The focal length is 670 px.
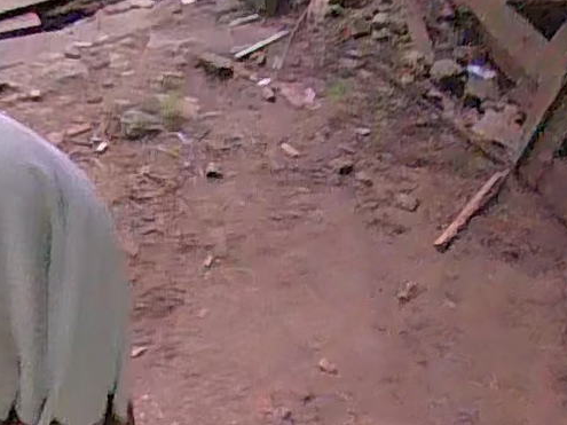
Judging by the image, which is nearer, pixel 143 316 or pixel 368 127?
pixel 143 316

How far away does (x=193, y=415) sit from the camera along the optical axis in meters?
0.701

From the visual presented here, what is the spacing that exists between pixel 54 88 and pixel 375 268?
565 millimetres

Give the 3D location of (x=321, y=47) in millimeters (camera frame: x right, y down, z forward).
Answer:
(60, -261, 1064)

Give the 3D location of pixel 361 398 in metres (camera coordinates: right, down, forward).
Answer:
(0.085, 0.203, 0.724)

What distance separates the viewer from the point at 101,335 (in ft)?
2.512

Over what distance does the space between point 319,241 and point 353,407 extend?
0.234m

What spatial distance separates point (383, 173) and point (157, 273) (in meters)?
0.343

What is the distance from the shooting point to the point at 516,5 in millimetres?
1012

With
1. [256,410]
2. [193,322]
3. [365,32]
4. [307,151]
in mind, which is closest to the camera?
[256,410]

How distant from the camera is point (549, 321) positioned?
2.647ft

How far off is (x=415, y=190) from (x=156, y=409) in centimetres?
44.9

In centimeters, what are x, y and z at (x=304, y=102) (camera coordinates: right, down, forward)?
(3.2, -16.9, 102.8)

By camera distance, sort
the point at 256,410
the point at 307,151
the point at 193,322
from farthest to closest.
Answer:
the point at 307,151
the point at 193,322
the point at 256,410

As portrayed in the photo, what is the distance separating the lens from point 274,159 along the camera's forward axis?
94.3 centimetres

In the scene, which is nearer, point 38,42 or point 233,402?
point 233,402

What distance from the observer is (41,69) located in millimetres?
1031

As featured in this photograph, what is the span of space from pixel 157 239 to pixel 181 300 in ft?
0.327

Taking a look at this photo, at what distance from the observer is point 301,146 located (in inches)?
38.16

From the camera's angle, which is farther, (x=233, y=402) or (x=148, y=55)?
(x=148, y=55)

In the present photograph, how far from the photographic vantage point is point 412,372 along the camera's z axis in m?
0.747

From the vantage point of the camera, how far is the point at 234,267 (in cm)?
84.3

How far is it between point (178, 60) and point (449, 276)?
0.530 meters
